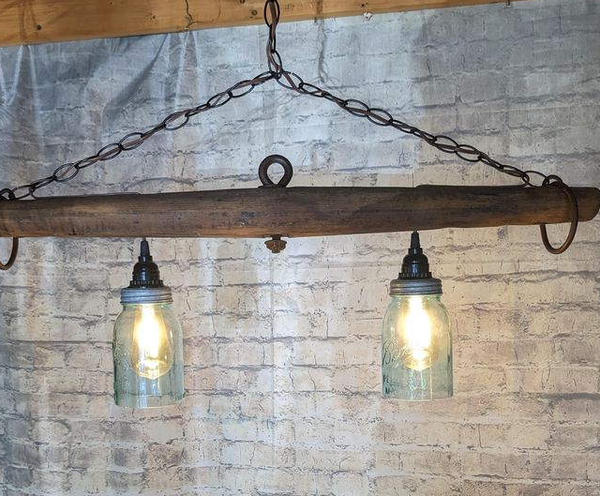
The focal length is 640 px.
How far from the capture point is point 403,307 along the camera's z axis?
1.14 meters

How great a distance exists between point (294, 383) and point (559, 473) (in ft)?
2.07

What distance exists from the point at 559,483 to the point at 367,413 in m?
0.45

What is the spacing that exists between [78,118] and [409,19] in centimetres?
84

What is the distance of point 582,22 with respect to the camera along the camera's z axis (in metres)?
1.45

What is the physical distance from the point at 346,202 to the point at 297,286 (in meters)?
0.60

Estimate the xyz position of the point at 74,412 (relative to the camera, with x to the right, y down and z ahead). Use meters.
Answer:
(-0.56, 0.41, 1.59)

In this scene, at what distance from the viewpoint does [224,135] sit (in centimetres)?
156

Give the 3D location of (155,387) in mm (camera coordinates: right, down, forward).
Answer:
(-267, 257, 1177)

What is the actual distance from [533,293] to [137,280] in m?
0.89

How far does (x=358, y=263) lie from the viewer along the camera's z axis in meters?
1.52

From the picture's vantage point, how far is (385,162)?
151cm

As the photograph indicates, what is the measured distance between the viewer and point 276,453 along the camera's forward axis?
1541 mm

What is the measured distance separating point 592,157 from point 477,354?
20.1 inches

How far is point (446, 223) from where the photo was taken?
3.29ft

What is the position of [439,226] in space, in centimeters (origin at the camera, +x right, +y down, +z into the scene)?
(22, -3, 100)

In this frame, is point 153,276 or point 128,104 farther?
point 128,104

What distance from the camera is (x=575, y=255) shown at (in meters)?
1.46

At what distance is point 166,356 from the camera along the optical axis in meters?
1.17

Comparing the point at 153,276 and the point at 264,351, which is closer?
the point at 153,276
